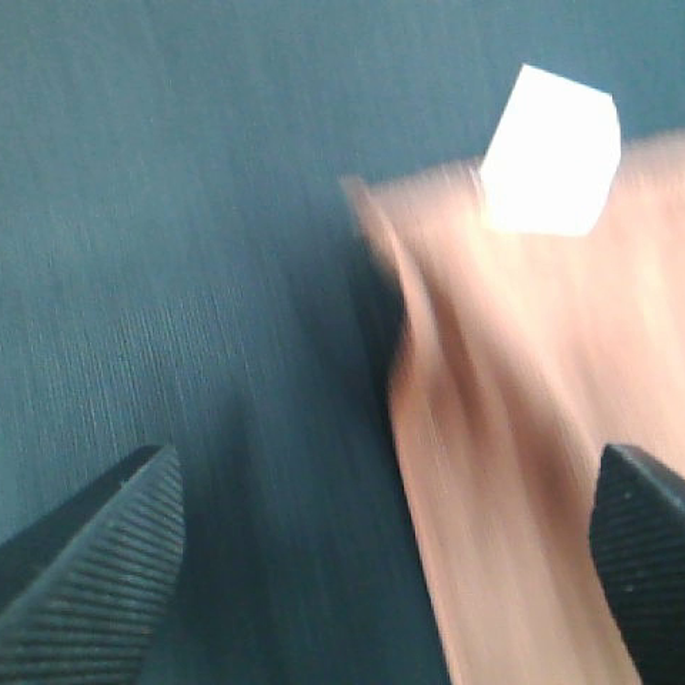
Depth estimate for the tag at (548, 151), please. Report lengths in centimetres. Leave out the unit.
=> 22.0
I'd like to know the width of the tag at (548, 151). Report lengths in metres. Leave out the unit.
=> 0.039
